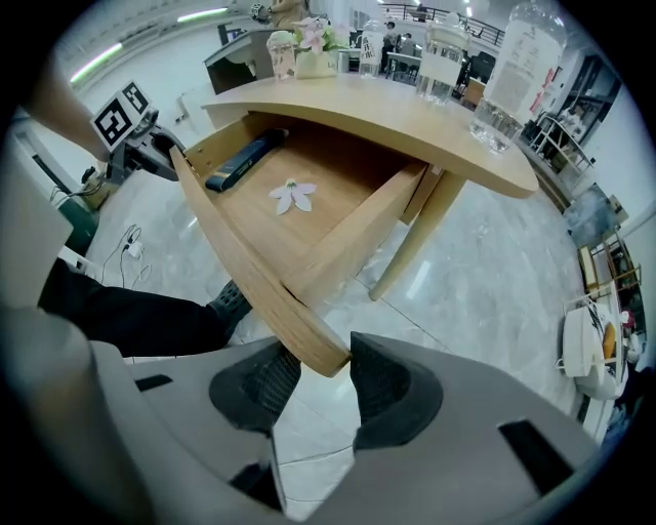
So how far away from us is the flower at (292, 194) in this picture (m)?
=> About 0.209 m.
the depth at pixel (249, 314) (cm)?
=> About 46.3 cm.
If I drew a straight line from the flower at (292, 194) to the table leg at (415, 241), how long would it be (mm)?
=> About 211 mm.
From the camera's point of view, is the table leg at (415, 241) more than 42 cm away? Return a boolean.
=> False
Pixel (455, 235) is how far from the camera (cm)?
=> About 58.8 cm.
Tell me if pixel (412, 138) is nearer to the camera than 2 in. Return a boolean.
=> False
